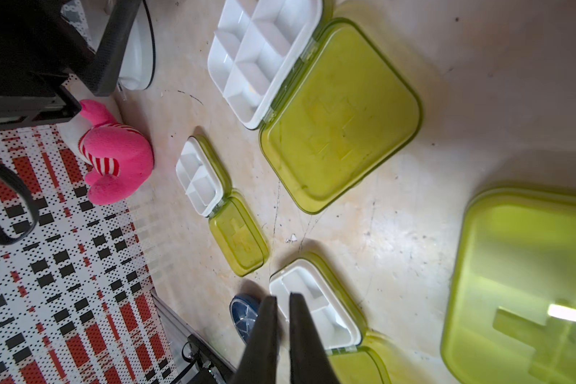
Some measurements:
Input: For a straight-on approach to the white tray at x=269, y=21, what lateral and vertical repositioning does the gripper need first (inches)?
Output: Roughly 0.3 in to the left and 4.0 in up.
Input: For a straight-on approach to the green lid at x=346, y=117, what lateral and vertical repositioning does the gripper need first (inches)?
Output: Roughly 1.5 in to the right and 2.1 in up.
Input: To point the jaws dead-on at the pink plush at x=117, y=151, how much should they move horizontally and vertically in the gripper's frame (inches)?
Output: The sideways and vertical offset from the gripper's axis to the pink plush at x=117, y=151 is 8.2 in to the left and 0.9 in down.
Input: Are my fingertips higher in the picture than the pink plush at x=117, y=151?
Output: No.
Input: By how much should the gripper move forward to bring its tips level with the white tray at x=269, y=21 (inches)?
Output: I'd say 3.9 in.
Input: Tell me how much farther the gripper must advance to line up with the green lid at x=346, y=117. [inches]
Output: The green lid at x=346, y=117 is 3.1 in ahead.
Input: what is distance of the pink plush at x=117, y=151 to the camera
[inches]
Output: 12.2 in from the camera.
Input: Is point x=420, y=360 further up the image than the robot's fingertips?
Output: No.
